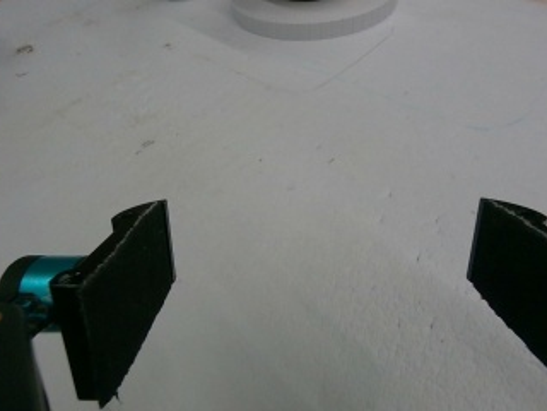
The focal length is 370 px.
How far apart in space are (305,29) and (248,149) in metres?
0.148

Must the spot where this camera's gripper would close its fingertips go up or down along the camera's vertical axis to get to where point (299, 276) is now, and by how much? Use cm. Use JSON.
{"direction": "down", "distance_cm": 2.7}

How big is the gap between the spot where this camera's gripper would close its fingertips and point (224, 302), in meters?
0.078

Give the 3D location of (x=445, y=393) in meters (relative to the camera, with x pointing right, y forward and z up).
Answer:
(0.064, 0.136, -0.070)

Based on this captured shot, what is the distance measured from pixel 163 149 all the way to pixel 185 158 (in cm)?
2.0

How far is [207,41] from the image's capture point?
0.343m

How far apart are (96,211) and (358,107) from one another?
0.179 metres

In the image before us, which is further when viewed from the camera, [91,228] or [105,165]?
[105,165]

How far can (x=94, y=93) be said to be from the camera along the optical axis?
1.011 feet

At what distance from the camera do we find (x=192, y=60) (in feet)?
1.063

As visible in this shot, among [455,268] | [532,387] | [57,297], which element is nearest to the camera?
[57,297]

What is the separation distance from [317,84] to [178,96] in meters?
0.107

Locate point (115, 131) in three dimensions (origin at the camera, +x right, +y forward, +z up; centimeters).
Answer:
(-11.3, 26.9, 5.3)

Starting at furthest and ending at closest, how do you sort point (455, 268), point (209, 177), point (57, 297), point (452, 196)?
point (209, 177), point (452, 196), point (455, 268), point (57, 297)

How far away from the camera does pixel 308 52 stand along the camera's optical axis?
30.9 centimetres

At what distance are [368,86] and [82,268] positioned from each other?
9.59 inches

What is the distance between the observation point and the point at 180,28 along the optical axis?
14.61 inches

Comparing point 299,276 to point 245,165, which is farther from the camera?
point 245,165

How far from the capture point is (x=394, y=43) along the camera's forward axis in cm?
30.2

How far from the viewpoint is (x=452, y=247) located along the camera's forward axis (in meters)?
0.174

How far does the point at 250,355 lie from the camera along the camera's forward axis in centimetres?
15.4

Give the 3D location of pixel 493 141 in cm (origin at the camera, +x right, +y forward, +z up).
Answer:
(13.0, 21.6, 3.8)

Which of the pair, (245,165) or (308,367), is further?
(245,165)

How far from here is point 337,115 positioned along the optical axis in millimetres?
249

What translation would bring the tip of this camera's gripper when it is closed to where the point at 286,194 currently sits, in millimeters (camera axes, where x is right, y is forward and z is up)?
(-4, 97, 13)

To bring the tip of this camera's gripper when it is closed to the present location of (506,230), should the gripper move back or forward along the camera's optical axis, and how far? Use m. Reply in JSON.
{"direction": "back", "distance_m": 0.028}

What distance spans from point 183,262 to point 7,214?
0.407 ft
